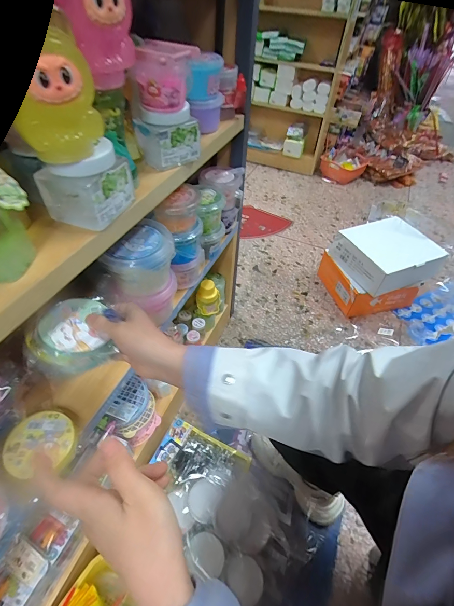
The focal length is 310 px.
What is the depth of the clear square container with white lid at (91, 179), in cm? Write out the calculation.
Opposite edges: (46, 209), (129, 168)
Actual size ≈ 10.5 cm
Size in pixels = √((129 − 46)² + (209 − 168)²) = 93 px
Depth = focal length × actual size ÷ size in pixels = 310 × 10.5 ÷ 93 = 35.0 cm
